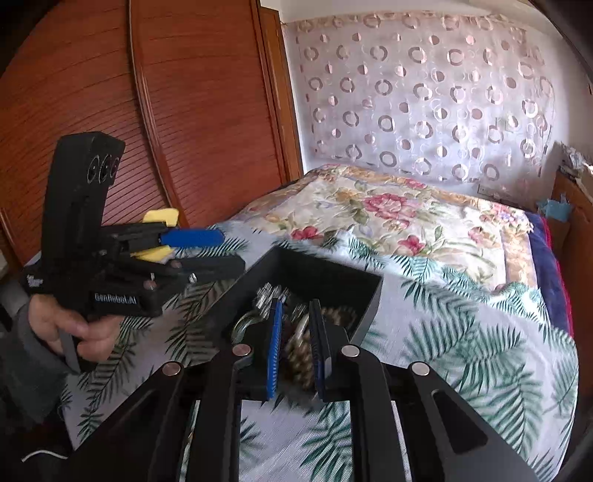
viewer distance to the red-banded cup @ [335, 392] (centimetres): No red-banded cup in view.
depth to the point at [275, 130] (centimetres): 118.1
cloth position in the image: [463, 352]
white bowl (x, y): White bowl not visible.
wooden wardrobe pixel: [167, 111]
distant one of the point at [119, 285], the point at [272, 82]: point at [272, 82]
